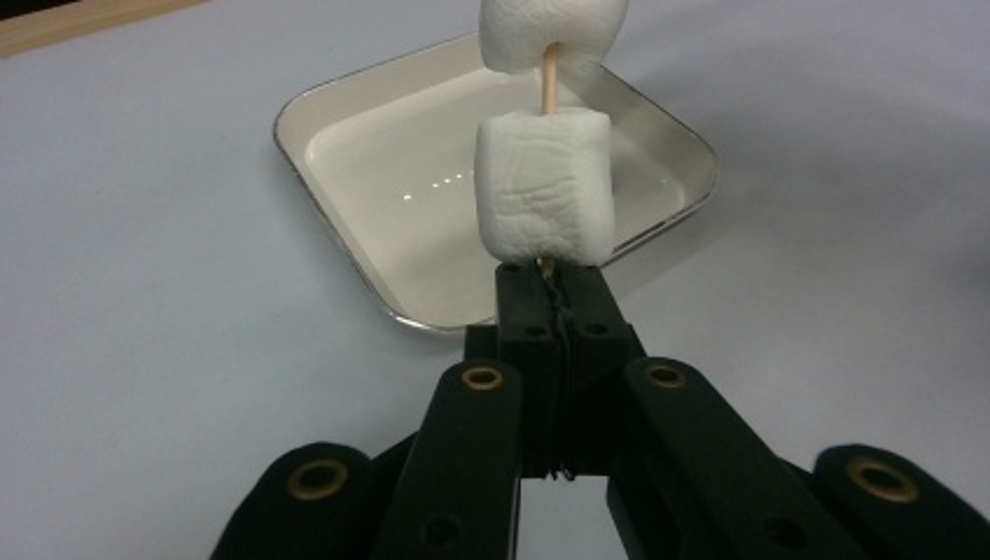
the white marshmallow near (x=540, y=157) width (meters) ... 0.026
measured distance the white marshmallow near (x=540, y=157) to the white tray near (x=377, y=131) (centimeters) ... 16.8
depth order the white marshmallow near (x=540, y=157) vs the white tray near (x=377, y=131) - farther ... white tray
